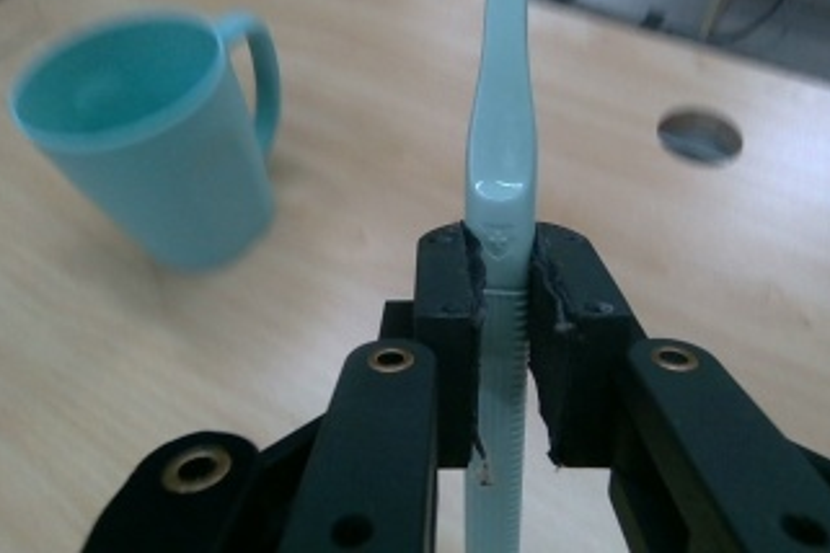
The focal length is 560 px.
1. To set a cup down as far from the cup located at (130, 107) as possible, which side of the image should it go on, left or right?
right
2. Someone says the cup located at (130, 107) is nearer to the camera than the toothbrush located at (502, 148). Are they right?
no
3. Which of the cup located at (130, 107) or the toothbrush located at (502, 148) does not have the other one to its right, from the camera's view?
the toothbrush
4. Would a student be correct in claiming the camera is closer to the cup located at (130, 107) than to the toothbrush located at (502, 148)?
no
